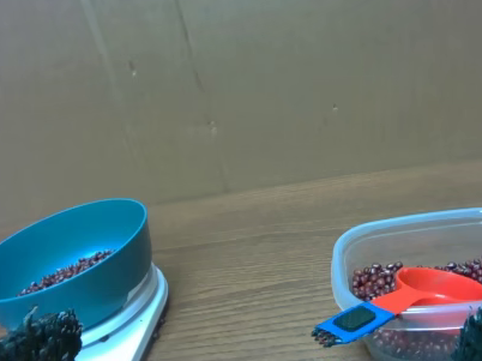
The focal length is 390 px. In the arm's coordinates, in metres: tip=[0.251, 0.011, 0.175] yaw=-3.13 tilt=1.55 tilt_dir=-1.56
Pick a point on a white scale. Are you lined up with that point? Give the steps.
White scale: at (119, 341)
Spot straight below the gripper: below the image
Error right in the image ≈ -0.174 m
Error up in the image ≈ 0.185 m
Image right, in the arm's axes = (cos(yaw), sin(yaw)) = (cos(-3.13), sin(-3.13)) = (-1.000, -0.012)
Image up, in the arm's axes = (-sin(yaw), cos(yaw)) = (0.012, -1.000)
Move = error right × image right + error up × image up = -0.174 × (-1.000, -0.012) + 0.185 × (0.012, -1.000) = (0.176, -0.183) m
New position = tip + move = (0.251, 0.011) + (0.176, -0.183) = (0.427, -0.172) m
Distance to move = √(0.176² + (-0.183)²) = 0.254 m
Lined up (within 0.02 m)? 0.254 ≥ 0.02, so no
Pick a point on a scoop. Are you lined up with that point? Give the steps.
Scoop: at (427, 287)
Spot straight below the gripper: below the image
Error right in the image ≈ 0.089 m
Error up in the image ≈ 0.154 m
Image right, in the arm's axes = (cos(yaw), sin(yaw)) = (cos(-3.13), sin(-3.13)) = (-1.000, -0.012)
Image up, in the arm's axes = (-sin(yaw), cos(yaw)) = (0.012, -1.000)
Move = error right × image right + error up × image up = 0.089 × (-1.000, -0.012) + 0.154 × (0.012, -1.000) = (-0.087, -0.155) m
New position = tip + move = (0.251, 0.011) + (-0.087, -0.155) = (0.164, -0.144) m
Distance to move = √((-0.087)² + (-0.155)²) = 0.178 m
Lined up (within 0.02 m)? 0.178 ≥ 0.02, so no
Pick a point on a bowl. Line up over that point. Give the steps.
Bowl: at (102, 224)
Spot straight below the gripper: below the image
Error right in the image ≈ -0.221 m
Error up in the image ≈ 0.314 m
Image right, in the arm's axes = (cos(yaw), sin(yaw)) = (cos(-3.13), sin(-3.13)) = (-1.000, -0.012)
Image up, in the arm's axes = (-sin(yaw), cos(yaw)) = (0.012, -1.000)
Move = error right × image right + error up × image up = -0.221 × (-1.000, -0.012) + 0.314 × (0.012, -1.000) = (0.225, -0.311) m
New position = tip + move = (0.251, 0.011) + (0.225, -0.311) = (0.476, -0.300) m
Distance to move = √(0.225² + (-0.311)²) = 0.384 m
Lined up before the move (within 0.02 m)? 0.384 ≥ 0.02, so no
